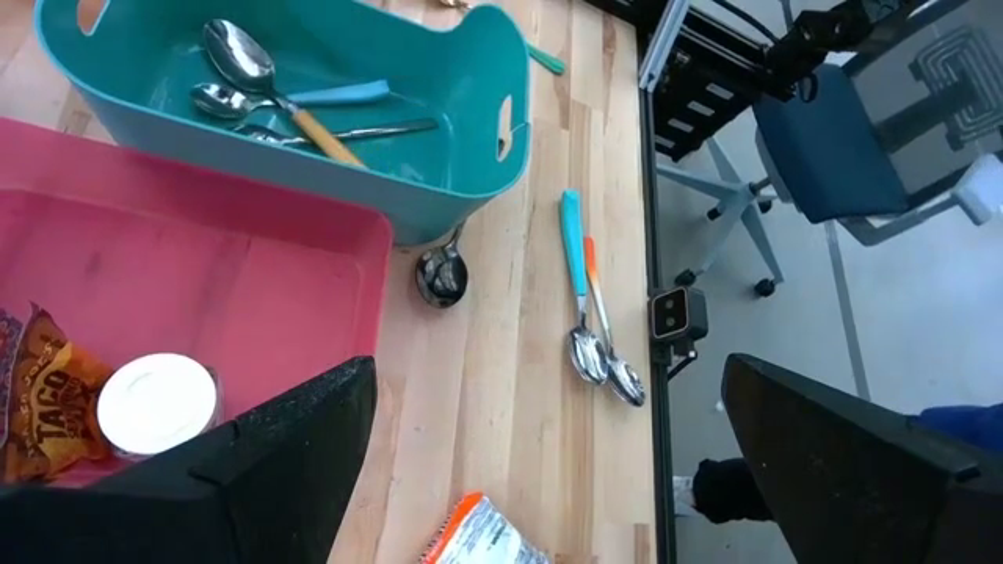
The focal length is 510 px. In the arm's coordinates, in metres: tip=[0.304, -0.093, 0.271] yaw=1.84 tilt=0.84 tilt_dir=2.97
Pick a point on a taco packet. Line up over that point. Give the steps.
Taco packet: at (32, 390)
Where the gripper would land: (349, 457)
Offset right in the picture ≈ -0.147 m
Offset up in the picture ≈ 0.017 m
Picture right, in the arm's axes = (cos(yaw), sin(yaw)) = (cos(1.84), sin(1.84)) = (-0.266, 0.964)
Picture up, in the arm's axes = (-sin(yaw), cos(yaw)) = (-0.964, -0.266)
Move = offset right × picture right + offset up × picture up = -0.147 × (-0.266, 0.964) + 0.017 × (-0.964, -0.266) = (0.023, -0.146) m
Target = tip + move = (0.304, -0.093) + (0.023, -0.146) = (0.327, -0.239) m
Length of the move = √(0.023² + (-0.146)²) = 0.148 m
Lined up already (within 0.02 m)? 0.148 ≥ 0.02, so no
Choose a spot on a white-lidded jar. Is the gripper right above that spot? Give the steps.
White-lidded jar: at (157, 403)
Where the gripper would land: (349, 457)
Offset right in the picture ≈ -0.100 m
Offset up in the picture ≈ 0.013 m
Picture right, in the arm's axes = (cos(yaw), sin(yaw)) = (cos(1.84), sin(1.84)) = (-0.266, 0.964)
Picture up, in the arm's axes = (-sin(yaw), cos(yaw)) = (-0.964, -0.266)
Move = offset right × picture right + offset up × picture up = -0.100 × (-0.266, 0.964) + 0.013 × (-0.964, -0.266) = (0.014, -0.100) m
Target = tip + move = (0.304, -0.093) + (0.014, -0.100) = (0.318, -0.193) m
Length of the move = √(0.014² + (-0.100)²) = 0.101 m
Lined up (within 0.02 m)? 0.101 ≥ 0.02, so no
